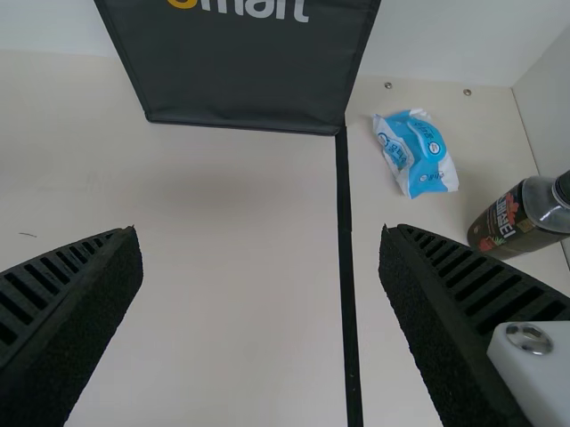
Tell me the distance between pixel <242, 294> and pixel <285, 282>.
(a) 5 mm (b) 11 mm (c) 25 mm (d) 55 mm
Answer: d
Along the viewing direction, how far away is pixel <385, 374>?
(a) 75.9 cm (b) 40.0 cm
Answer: b
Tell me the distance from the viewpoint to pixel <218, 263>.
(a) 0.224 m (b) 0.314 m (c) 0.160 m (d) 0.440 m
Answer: d
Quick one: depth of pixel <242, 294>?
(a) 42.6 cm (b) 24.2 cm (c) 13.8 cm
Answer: a
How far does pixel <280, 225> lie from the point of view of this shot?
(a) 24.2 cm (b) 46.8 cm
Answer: b
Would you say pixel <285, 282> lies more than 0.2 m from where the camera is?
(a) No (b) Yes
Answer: b
